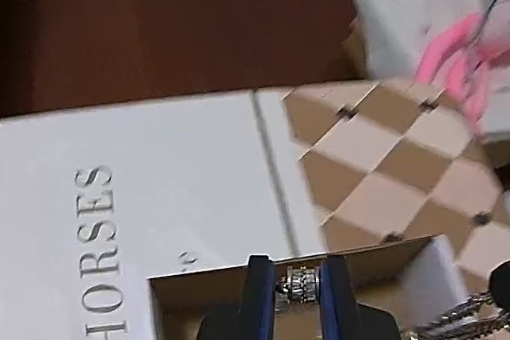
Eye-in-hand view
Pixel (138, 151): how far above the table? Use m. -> 0.000
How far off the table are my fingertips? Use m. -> 0.195
